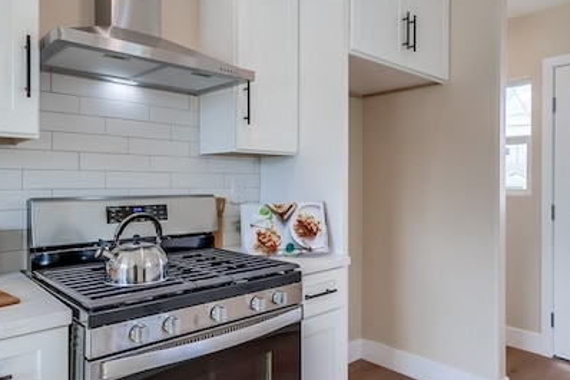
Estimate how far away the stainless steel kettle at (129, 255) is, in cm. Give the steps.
Edge pixels: (133, 213), (133, 286)
Actual size ≈ 23.7 cm
Size in the image = 286 - 213 = 73 px
Focal length ≈ 440 px
Depth = focal length * actual size / size in the image = 440 * 23.7 / 73 = 142.8 cm
